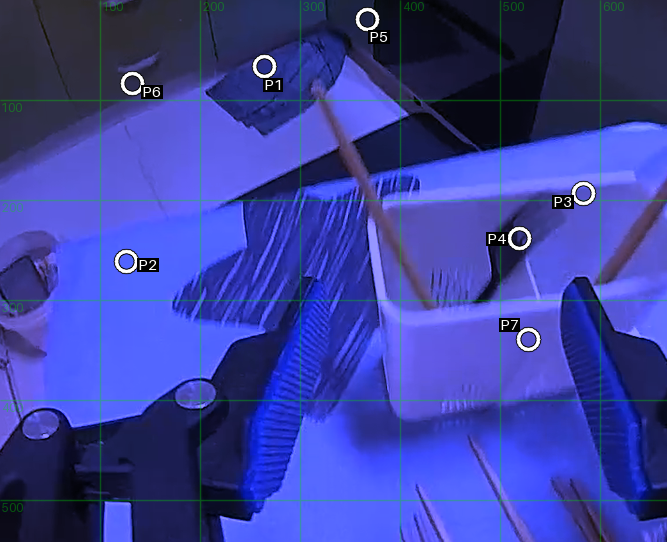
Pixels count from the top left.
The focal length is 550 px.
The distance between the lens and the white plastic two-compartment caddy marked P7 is 24 cm.
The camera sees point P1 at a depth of 170 cm.
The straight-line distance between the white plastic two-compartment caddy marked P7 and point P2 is 33 cm.
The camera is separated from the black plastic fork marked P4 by 26 cm.
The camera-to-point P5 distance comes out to 150 cm.
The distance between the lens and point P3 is 25 cm.
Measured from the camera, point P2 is 44 cm away.
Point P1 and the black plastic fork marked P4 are 162 cm apart.
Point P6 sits 151 cm from the camera.
